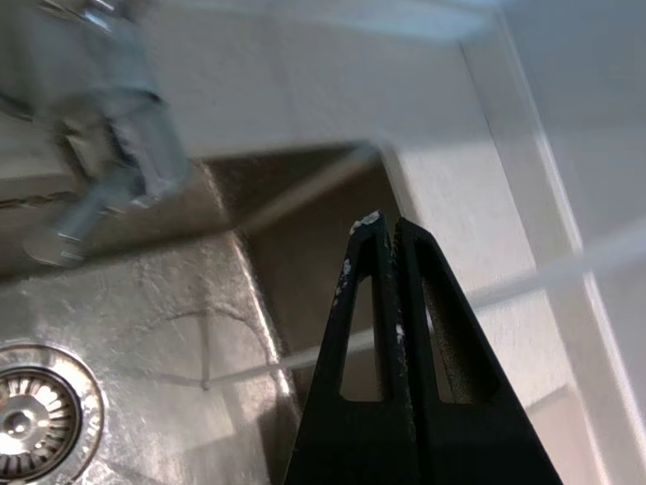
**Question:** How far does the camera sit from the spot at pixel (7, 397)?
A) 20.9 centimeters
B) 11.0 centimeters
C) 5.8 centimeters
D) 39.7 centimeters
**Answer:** D) 39.7 centimeters

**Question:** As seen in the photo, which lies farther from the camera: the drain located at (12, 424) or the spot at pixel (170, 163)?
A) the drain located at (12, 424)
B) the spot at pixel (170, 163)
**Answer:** A) the drain located at (12, 424)

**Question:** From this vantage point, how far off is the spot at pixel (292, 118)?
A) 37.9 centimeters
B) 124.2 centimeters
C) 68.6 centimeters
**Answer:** A) 37.9 centimeters

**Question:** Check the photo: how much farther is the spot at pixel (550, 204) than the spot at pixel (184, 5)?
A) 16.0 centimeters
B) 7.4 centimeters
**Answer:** A) 16.0 centimeters

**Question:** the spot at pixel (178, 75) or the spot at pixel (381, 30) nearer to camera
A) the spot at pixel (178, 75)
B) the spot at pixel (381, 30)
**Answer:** A) the spot at pixel (178, 75)

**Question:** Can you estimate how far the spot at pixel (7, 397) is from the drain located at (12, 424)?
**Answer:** 2.0 centimeters

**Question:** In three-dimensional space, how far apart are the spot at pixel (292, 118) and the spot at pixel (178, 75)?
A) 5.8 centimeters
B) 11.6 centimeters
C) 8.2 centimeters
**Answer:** C) 8.2 centimeters

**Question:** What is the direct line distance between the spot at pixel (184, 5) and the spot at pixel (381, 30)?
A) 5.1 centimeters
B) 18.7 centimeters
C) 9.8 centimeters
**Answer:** B) 18.7 centimeters

